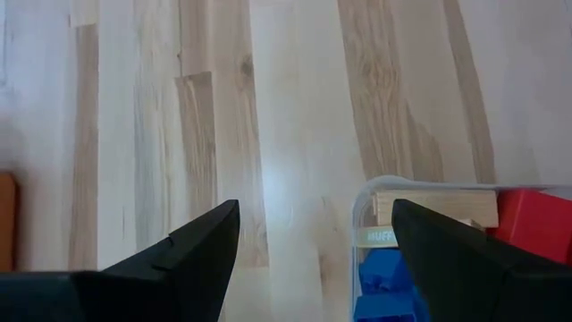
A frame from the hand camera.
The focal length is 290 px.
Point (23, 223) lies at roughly 0.31 metres from the camera.
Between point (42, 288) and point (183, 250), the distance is 0.03 metres.
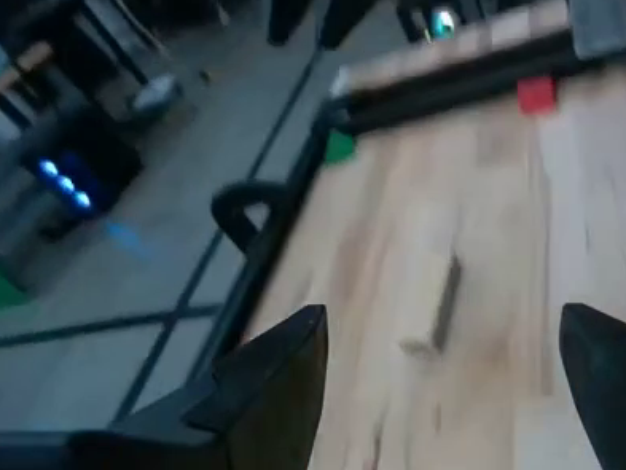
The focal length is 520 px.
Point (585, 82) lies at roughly 0.44 metres from the camera.
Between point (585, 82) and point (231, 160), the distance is 2.75 metres.
